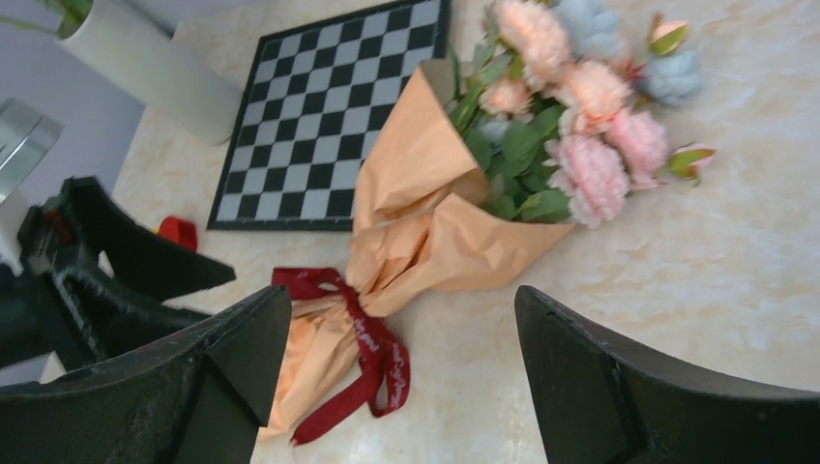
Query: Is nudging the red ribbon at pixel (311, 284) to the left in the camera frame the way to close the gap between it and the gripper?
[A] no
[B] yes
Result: A
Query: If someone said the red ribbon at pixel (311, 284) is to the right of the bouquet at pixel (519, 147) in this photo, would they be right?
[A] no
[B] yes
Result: A
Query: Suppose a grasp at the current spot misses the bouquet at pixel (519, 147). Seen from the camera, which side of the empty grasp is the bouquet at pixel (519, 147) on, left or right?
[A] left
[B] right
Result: B
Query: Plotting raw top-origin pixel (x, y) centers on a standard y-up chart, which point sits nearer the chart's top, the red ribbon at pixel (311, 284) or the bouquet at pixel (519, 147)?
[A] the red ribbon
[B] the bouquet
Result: A
